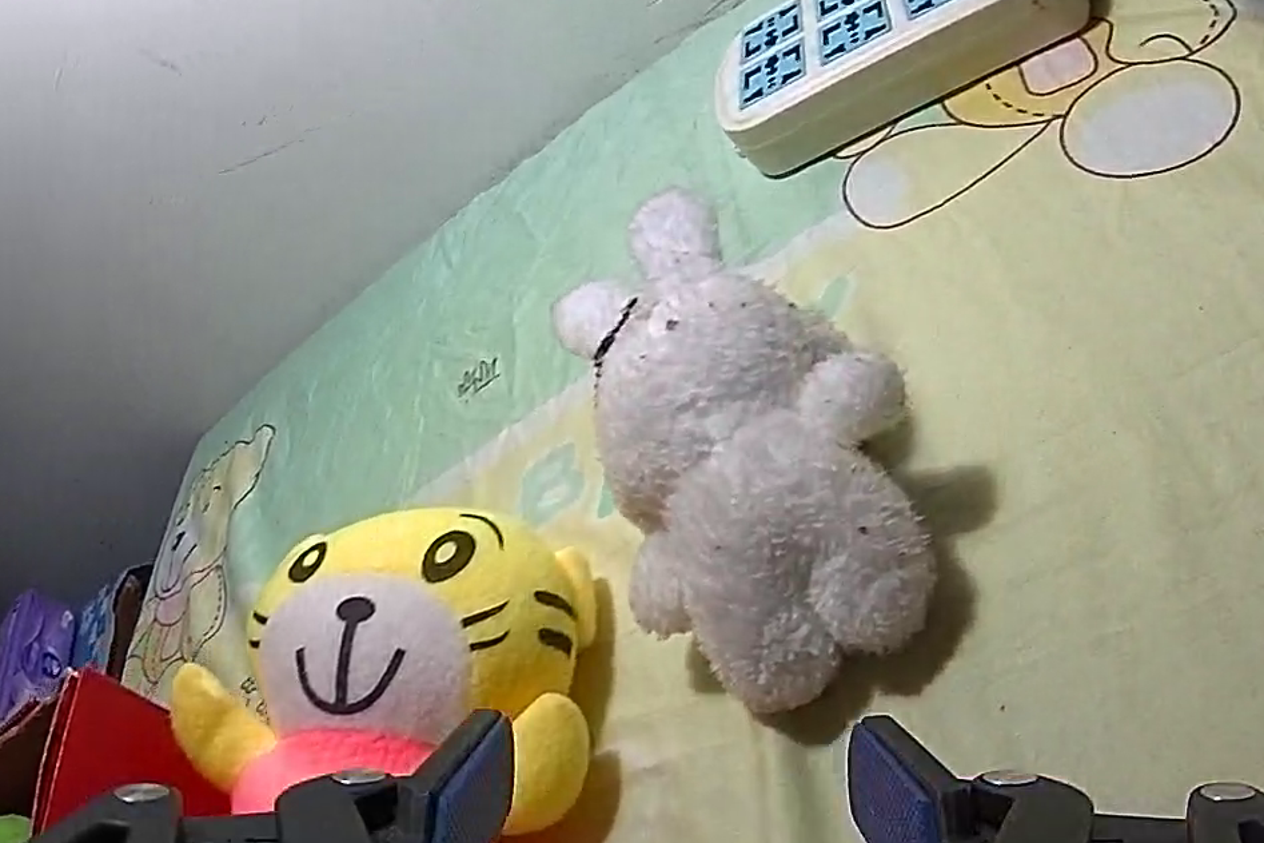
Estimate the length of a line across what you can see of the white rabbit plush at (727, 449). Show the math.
Physical span ~ 8.8 cm
Endpoints: (609, 482), (904, 402)
Apparent span = sqrt((904 - 609)**2 + (482 - 402)**2) = 306 px
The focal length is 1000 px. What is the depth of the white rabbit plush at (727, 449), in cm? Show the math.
Distance from the camera = focal length * physical span / apparent span = 1000 * 8.8 / 306 = 28.8 cm
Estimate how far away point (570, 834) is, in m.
0.30
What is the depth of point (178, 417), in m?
0.78
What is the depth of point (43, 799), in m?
0.27
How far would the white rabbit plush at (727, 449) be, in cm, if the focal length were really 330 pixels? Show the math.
Distance from the camera = focal length * physical span / apparent span = 330 * 8.8 / 306 = 9.5 cm
